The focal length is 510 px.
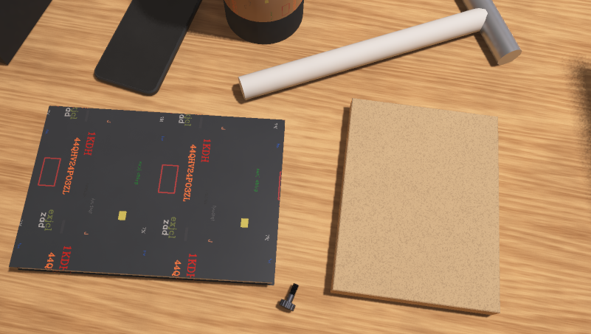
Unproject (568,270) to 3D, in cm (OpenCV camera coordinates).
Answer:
(25.8, 9.8, 48.6)

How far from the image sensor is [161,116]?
0.511 metres

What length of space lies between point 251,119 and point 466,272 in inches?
9.85

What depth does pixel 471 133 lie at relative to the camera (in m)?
0.511

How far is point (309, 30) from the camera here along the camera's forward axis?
0.574 metres

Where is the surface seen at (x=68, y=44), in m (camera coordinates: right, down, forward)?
(-0.249, -0.134, 0.559)

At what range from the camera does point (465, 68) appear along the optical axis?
22.12 inches

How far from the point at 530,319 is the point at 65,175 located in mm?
455

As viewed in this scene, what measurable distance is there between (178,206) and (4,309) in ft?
0.588

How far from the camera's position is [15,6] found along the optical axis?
1.728 ft

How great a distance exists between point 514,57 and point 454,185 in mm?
175

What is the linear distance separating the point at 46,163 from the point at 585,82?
22.28 inches

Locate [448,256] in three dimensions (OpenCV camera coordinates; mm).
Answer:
(139, 81, 466)

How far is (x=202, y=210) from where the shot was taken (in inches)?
18.81

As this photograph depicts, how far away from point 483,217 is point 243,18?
1.014 ft

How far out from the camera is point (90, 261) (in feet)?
1.503

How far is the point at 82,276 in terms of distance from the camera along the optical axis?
0.471m

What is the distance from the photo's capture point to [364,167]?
0.495 m
